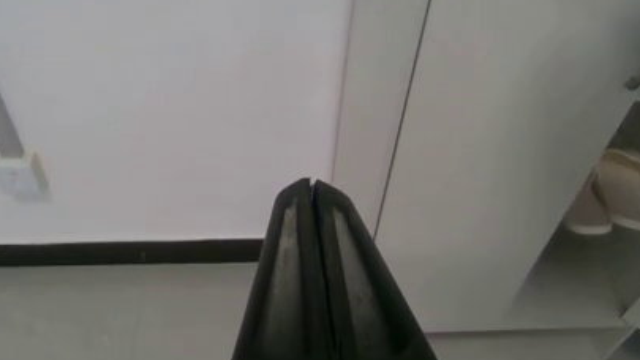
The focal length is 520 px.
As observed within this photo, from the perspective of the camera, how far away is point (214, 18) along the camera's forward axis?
73.1cm

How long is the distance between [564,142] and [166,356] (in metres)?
0.733

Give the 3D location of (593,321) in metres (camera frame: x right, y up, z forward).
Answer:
(0.459, -0.240, 0.911)

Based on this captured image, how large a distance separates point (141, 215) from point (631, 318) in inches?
34.40

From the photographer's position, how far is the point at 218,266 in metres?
1.064

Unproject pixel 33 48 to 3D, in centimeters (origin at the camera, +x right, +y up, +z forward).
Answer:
(-41.1, 19.0, 72.7)

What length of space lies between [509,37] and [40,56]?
626 millimetres

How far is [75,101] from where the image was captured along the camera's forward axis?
31.10 inches

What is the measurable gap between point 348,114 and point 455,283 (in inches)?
11.22

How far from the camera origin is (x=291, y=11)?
738 millimetres

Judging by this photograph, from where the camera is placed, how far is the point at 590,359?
3.307 ft

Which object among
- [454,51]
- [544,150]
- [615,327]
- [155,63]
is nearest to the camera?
[454,51]

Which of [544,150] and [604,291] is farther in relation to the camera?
[604,291]

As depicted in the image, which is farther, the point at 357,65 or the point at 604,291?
the point at 604,291

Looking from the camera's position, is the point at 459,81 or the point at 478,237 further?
the point at 478,237

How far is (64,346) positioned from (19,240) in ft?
0.773

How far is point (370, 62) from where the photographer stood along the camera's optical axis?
0.627 meters

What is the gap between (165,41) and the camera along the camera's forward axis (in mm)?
746

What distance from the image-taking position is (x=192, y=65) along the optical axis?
2.540ft

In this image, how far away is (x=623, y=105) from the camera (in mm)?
561

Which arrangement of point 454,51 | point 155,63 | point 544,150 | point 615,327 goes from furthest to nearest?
1. point 615,327
2. point 155,63
3. point 544,150
4. point 454,51

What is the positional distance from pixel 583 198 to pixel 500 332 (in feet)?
1.077

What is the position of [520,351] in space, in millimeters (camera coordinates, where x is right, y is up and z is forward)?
(372, -321, 990)
